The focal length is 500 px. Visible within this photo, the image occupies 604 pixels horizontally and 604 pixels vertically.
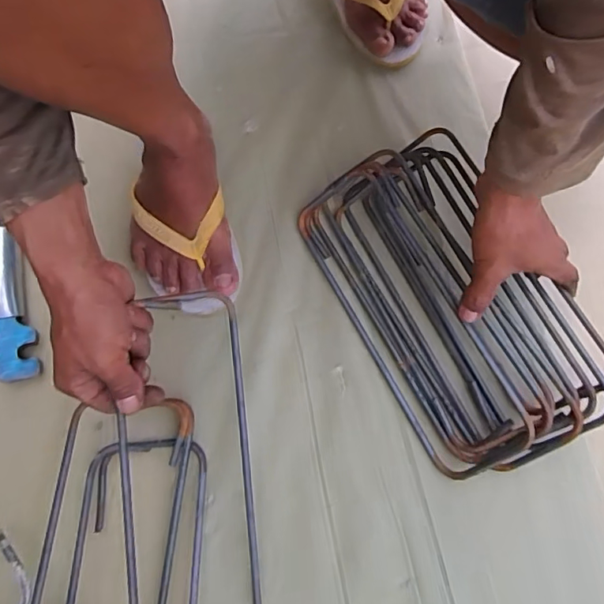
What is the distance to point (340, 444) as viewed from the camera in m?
0.500

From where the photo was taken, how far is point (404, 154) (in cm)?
50.6

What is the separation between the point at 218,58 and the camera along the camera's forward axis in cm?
59.1

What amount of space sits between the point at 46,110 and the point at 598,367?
0.505 meters

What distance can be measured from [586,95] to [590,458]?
0.339m

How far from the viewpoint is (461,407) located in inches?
19.39

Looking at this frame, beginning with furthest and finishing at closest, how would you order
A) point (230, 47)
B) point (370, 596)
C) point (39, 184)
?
point (230, 47)
point (370, 596)
point (39, 184)

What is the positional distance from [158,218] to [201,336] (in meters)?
0.127

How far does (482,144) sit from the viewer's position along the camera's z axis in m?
0.552

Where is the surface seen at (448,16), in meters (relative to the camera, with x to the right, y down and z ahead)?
(0.194, -0.380, 0.596)

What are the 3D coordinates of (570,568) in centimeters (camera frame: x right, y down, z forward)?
(23.4, 22.4, 47.1)

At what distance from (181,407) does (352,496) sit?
17.7 cm

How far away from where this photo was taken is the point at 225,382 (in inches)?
20.19

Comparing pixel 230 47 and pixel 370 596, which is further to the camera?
pixel 230 47

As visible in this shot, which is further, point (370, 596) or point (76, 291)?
point (370, 596)

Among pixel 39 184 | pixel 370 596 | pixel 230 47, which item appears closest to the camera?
pixel 39 184

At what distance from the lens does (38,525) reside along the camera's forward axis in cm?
50.4

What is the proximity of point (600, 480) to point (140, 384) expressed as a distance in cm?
41.7

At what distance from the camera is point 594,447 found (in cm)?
48.6

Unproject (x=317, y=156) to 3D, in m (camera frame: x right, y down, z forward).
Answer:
(0.020, -0.177, 0.571)

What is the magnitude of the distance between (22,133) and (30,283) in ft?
0.755

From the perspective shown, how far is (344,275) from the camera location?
0.526 m

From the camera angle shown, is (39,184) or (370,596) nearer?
(39,184)
